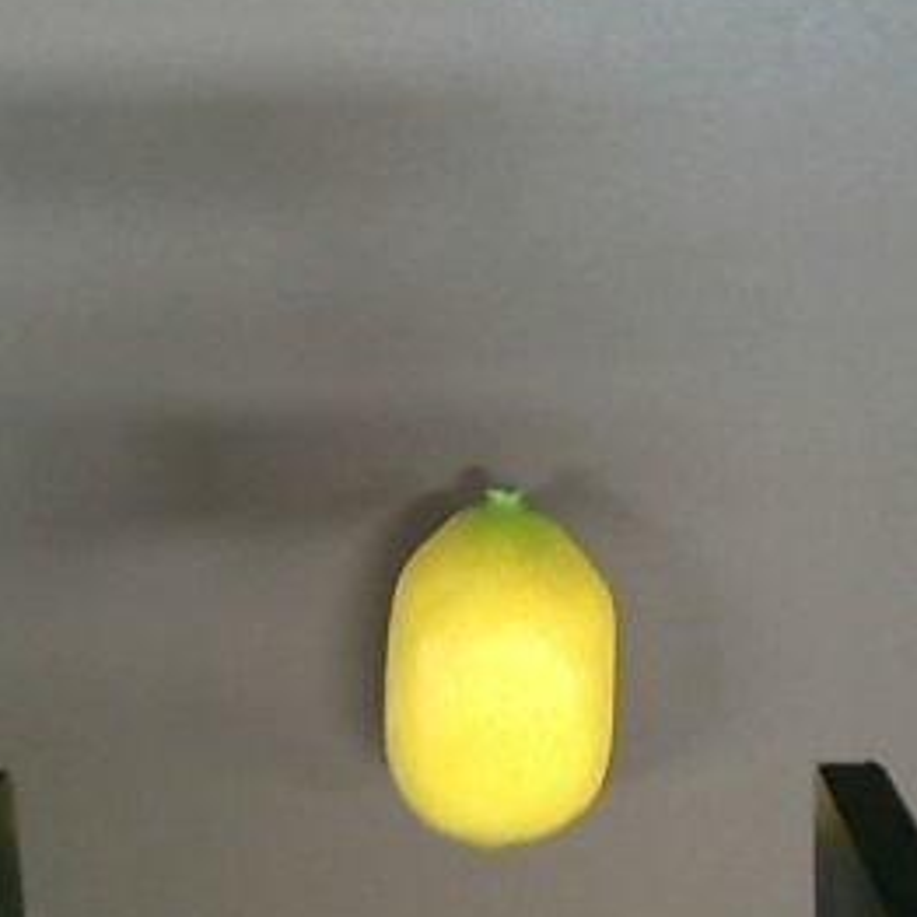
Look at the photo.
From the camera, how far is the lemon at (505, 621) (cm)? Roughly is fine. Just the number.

31

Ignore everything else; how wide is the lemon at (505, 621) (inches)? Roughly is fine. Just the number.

2

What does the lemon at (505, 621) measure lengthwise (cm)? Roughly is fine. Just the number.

9

